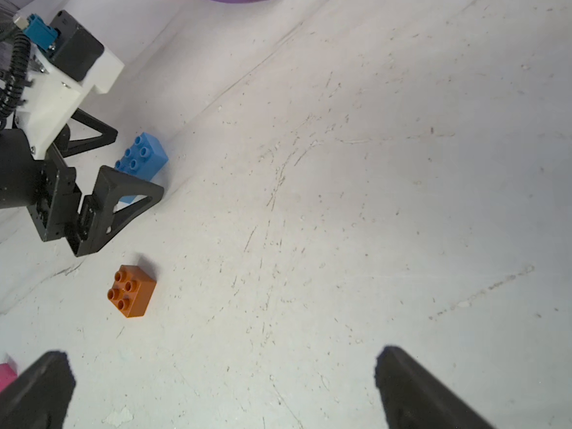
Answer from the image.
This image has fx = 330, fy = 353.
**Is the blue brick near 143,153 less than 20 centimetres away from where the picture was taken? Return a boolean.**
False

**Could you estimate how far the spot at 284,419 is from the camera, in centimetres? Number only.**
23.0

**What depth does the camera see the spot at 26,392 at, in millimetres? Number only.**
70

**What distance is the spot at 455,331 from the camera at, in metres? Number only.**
0.204

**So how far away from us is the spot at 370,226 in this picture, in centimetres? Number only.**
22.8

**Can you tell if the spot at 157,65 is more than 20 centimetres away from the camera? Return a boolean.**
True

